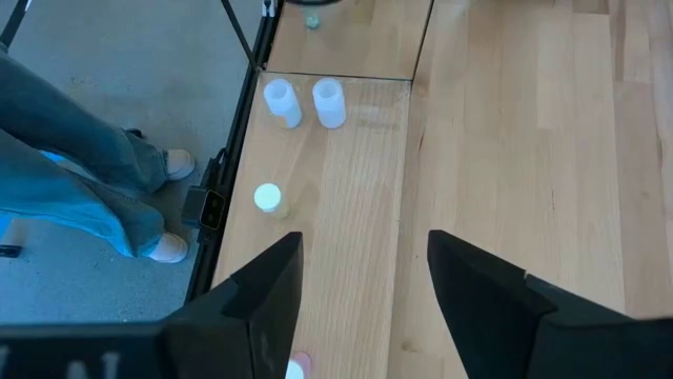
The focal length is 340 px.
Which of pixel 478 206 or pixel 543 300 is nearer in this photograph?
pixel 543 300

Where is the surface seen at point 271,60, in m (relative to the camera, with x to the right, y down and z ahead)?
(-0.094, -0.190, 0.507)

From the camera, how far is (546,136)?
17.06 inches

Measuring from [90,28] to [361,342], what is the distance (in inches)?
84.15

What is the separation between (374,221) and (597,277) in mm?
263

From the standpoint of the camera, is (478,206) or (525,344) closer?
(525,344)

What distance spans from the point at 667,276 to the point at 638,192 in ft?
0.32

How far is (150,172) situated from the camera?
126.6cm

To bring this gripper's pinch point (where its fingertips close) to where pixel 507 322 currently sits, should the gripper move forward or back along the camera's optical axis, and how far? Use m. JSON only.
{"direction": "back", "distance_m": 0.044}

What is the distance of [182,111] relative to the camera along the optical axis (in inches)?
60.49

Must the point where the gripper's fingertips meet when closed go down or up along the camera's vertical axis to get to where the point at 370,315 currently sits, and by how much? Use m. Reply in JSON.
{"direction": "down", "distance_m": 0.114}

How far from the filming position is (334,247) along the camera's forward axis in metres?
0.38

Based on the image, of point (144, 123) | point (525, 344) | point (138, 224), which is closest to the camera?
point (525, 344)

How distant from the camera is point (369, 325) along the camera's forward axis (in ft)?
1.15

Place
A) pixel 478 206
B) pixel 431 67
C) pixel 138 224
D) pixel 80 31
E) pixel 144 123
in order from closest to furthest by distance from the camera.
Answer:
pixel 478 206
pixel 431 67
pixel 138 224
pixel 144 123
pixel 80 31

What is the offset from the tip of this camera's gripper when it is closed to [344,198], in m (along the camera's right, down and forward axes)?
(0.000, -0.006, 0.280)

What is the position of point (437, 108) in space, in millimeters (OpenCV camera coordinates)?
(140, -107, 459)

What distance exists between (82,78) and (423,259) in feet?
6.34

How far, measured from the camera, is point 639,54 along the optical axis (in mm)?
452

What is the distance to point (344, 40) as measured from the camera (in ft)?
1.65

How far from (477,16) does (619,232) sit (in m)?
0.34

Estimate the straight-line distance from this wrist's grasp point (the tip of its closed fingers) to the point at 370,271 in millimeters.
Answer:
266

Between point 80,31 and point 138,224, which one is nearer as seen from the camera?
point 138,224

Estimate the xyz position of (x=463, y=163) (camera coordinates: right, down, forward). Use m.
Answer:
(0.165, -0.031, 0.434)

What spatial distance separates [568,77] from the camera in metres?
0.45

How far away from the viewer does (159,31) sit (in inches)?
66.44

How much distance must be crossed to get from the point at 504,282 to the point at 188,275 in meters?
1.38
